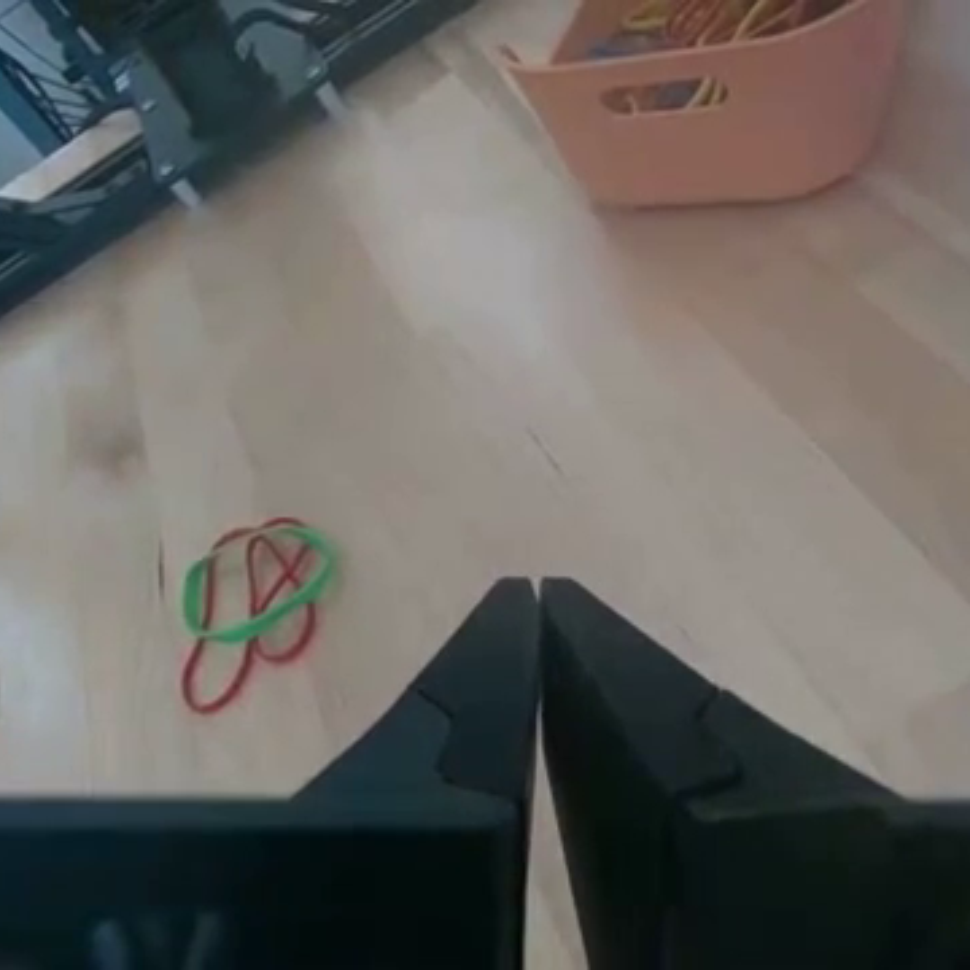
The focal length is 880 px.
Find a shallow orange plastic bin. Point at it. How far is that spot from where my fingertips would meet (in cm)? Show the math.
Where the fingertips would meet: pixel (541, 631), depth ≈ 10.9 cm
Shallow orange plastic bin: pixel (763, 146), depth ≈ 32.0 cm
Ahead = object depth - fingertip depth = 32.0 - 10.9 = 21.1 cm
Right of the fingertips ≈ 10.2 cm
Down from the fingertips ≈ -14.1 cm
Distance = sqrt(ahead^2 + right^2 + down^2) = sqrt(21.1^2 + 10.2^2 + (-14.1)^2) = 27.4 cm
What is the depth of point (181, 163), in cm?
52.9
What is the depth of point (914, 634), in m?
0.236
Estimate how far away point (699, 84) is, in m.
0.301
